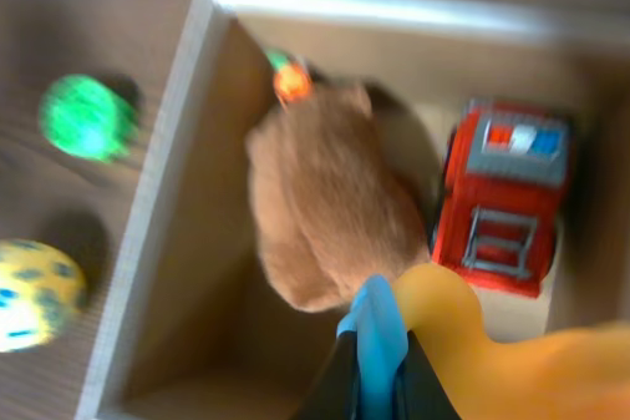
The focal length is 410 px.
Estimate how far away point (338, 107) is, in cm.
19.3
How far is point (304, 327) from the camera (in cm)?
24.6
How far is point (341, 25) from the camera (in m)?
0.176
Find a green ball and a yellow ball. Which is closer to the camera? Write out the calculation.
Green ball: at (87, 122), depth ≈ 26.4 cm
Yellow ball: at (30, 276), depth ≈ 23.4 cm
Depths: 23.4 < 26.4
Closer: yellow ball
